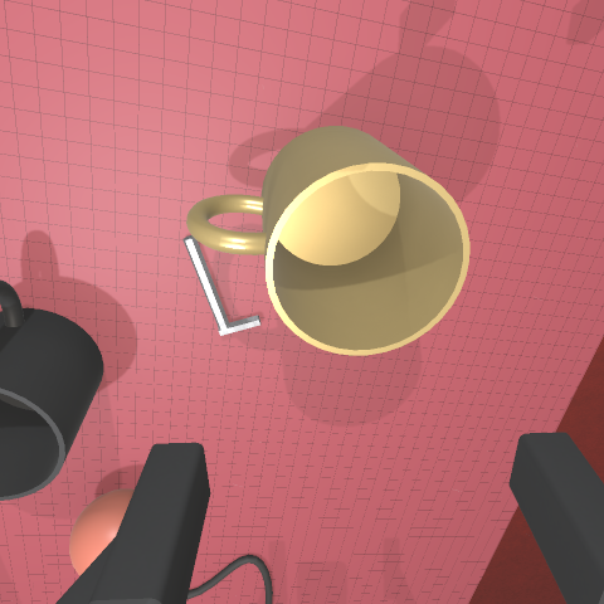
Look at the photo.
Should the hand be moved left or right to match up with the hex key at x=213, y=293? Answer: left
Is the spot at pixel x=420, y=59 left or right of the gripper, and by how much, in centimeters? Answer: right 5.4
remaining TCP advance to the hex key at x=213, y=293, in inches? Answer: 8.1
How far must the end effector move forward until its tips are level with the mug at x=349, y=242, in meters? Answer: 0.218
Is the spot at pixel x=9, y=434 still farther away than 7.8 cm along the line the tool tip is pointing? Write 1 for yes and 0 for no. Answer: 1
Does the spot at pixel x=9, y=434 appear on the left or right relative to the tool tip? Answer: left
